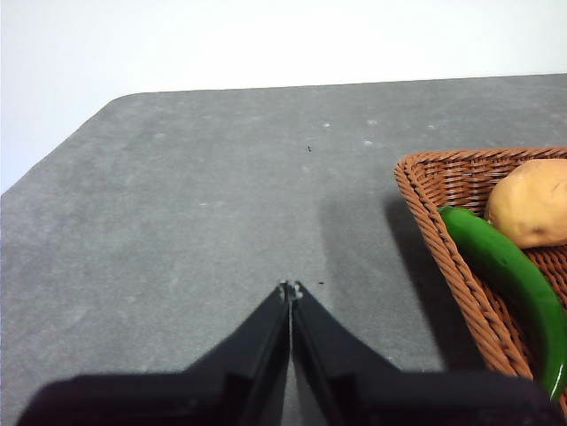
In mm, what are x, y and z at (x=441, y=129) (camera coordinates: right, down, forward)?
(207, -115, 552)

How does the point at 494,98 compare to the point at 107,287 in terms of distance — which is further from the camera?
the point at 494,98

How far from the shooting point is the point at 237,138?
1.828ft

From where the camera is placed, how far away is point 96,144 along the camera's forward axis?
0.56 m

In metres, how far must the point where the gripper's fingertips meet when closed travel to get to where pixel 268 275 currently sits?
0.19

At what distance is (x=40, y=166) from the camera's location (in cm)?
50.5

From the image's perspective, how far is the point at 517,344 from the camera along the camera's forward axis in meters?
0.24

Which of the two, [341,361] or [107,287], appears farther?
[107,287]

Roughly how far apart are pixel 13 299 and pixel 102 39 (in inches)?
21.53

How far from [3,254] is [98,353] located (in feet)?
0.55

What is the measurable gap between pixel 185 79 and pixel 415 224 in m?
0.55

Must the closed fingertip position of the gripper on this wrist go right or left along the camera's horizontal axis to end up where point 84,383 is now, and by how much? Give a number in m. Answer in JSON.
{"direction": "left", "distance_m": 0.028}

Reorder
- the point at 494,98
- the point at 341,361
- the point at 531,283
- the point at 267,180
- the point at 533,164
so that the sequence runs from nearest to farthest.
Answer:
the point at 341,361, the point at 531,283, the point at 533,164, the point at 267,180, the point at 494,98

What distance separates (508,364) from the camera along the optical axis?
18.0cm

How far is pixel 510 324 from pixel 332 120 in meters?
0.41

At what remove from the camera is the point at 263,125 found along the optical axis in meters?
0.59

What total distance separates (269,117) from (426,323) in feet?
1.41

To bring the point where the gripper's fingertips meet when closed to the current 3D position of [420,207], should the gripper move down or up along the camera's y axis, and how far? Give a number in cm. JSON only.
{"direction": "up", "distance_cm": 3.1}

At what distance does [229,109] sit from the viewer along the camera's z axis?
0.66m

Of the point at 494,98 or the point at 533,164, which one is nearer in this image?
the point at 533,164

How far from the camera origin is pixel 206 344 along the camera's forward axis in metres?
0.27

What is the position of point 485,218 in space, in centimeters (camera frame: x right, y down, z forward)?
(14.9, 0.4, 30.8)

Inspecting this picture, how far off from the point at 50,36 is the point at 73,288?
0.57 m

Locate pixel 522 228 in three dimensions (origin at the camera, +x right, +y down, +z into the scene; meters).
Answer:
(0.162, 0.010, 0.282)

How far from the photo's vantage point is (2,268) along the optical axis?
34.0 centimetres

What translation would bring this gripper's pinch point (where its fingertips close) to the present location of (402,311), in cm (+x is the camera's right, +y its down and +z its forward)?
(7.9, 4.2, 14.9)

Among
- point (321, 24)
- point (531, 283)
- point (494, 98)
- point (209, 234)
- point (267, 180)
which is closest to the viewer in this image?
point (531, 283)
